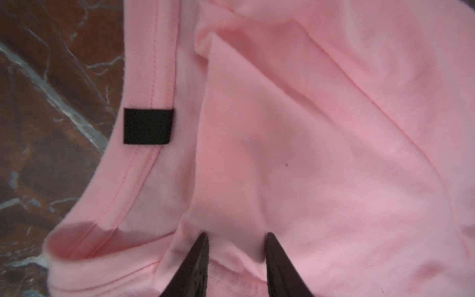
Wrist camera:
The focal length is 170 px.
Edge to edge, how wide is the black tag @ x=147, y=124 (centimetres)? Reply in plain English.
The black tag @ x=147, y=124: about 2.1 centimetres.
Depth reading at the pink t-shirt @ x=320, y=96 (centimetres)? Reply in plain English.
Approximately 8.4 centimetres.
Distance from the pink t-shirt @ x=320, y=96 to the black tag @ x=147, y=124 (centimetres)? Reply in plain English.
About 8.6 centimetres.
